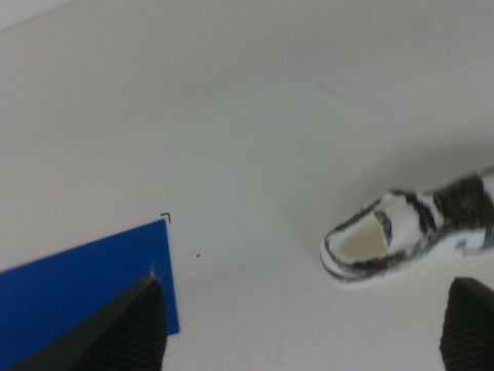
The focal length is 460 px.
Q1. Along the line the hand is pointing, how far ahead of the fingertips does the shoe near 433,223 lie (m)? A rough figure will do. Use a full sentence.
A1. The along-axis distance from the fingertips to the shoe near 433,223 works out to 0.16 m.

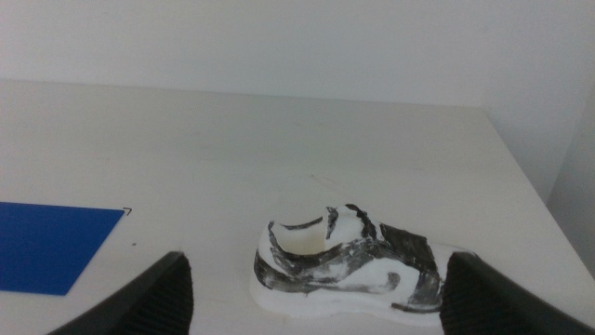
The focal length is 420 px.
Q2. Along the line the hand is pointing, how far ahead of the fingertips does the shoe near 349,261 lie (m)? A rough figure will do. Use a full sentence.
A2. The along-axis distance from the fingertips to the shoe near 349,261 works out to 0.13 m.

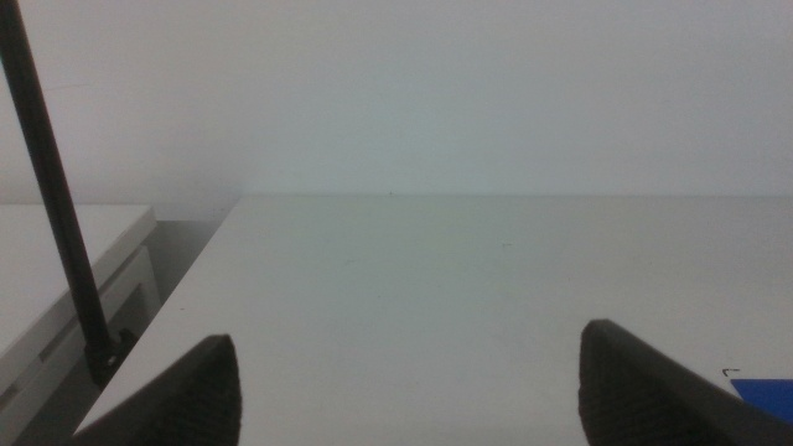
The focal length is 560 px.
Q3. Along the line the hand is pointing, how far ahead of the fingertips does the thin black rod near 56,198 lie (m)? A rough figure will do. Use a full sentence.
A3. The along-axis distance from the fingertips to the thin black rod near 56,198 works out to 0.30 m.

